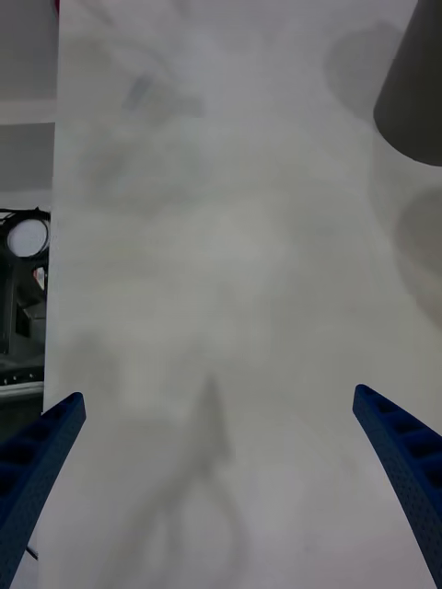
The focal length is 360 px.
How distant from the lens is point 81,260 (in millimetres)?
359

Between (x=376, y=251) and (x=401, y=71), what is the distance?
0.210 meters

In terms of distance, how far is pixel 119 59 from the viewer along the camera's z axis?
18.88 inches

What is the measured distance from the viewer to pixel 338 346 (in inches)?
14.01

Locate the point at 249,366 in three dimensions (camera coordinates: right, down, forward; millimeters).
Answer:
(30, 65, 338)

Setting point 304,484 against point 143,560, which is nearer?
point 143,560

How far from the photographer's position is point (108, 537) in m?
0.272

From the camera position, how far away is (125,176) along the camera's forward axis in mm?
406

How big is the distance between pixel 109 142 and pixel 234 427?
345 mm

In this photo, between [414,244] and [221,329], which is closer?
[221,329]

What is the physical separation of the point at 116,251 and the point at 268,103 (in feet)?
0.963

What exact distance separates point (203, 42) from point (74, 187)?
306 mm

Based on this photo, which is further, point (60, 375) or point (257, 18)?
point (257, 18)

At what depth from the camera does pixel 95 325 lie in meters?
0.335

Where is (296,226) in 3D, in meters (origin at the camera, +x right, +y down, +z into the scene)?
(0.089, -0.079, 0.406)

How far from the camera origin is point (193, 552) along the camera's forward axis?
0.275 m

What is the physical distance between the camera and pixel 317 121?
473 mm

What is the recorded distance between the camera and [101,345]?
1.079ft

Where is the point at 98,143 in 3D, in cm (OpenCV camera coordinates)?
(-13.8, -18.0, 42.0)

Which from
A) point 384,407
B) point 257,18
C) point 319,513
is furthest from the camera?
point 257,18

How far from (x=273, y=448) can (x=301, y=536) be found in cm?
6.9

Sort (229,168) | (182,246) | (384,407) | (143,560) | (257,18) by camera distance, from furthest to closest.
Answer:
(257,18)
(229,168)
(182,246)
(143,560)
(384,407)

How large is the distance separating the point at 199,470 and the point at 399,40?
67.0cm
